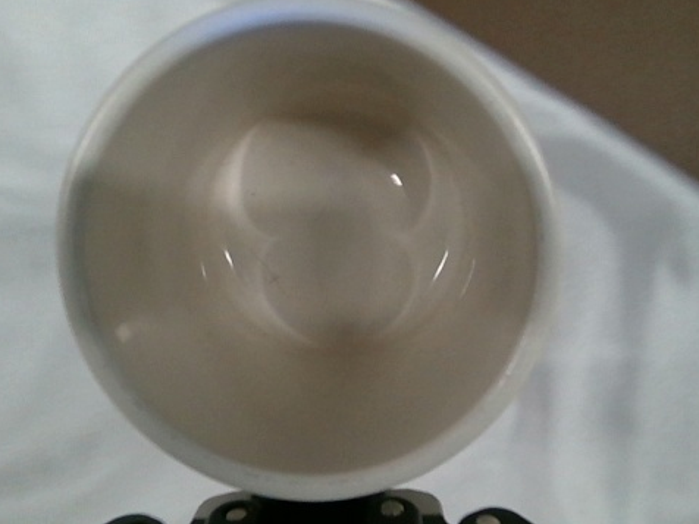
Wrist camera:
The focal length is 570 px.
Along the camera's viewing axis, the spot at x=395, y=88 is 6.3 inches out.
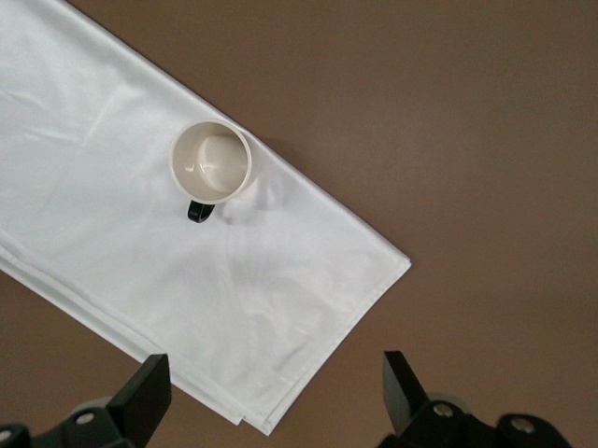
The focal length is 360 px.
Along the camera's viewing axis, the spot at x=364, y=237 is 19.1 inches out.
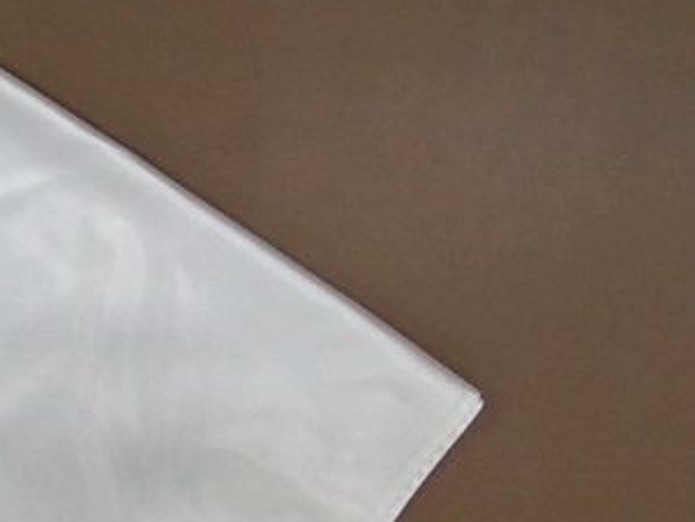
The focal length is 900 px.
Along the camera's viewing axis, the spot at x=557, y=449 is 22.9 inches out.
